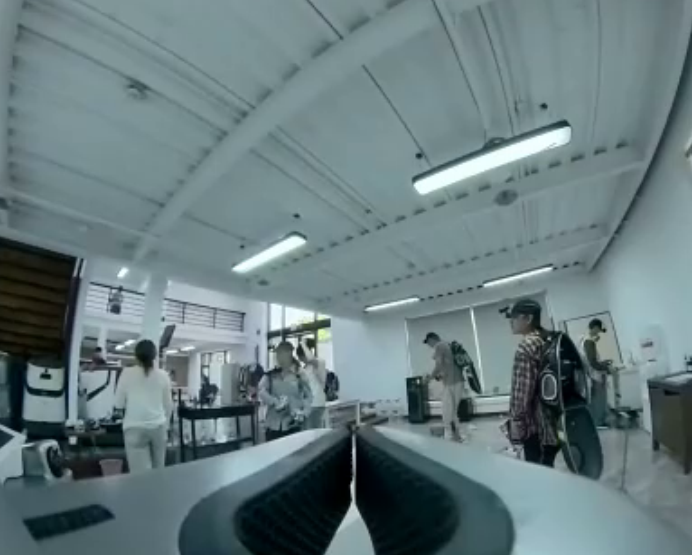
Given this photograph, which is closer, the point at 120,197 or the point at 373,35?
the point at 373,35

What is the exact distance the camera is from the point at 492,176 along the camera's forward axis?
235.6cm

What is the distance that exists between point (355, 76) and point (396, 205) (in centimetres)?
147.1

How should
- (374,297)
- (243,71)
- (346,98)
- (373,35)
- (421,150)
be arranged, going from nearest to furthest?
(373,35), (243,71), (346,98), (421,150), (374,297)

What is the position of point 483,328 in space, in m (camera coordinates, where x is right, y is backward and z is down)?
(2.531, -4.659, 0.923)

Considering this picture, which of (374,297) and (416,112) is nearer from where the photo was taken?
(416,112)

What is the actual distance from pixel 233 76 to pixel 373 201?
168.1cm

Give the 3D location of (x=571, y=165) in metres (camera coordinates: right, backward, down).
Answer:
(2.127, -2.049, -1.086)

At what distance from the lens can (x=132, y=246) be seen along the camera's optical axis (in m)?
3.148

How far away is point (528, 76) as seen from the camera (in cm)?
137.3

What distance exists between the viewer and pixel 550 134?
143.2 centimetres

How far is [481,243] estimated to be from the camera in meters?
3.705

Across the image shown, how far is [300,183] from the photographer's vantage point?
2.414 meters

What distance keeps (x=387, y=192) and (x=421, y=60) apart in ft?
4.324

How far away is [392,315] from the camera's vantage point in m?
4.926

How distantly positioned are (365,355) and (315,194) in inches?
122.52

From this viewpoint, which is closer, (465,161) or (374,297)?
(465,161)

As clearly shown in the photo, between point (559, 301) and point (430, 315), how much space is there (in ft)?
7.710

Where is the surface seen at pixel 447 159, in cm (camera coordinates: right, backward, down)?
(86.1, -216.8, -101.3)

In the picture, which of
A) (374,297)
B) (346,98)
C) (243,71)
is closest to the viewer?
(243,71)

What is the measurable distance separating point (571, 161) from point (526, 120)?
2.786 feet

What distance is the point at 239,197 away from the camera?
2.528 m

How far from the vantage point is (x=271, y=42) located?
1.245m
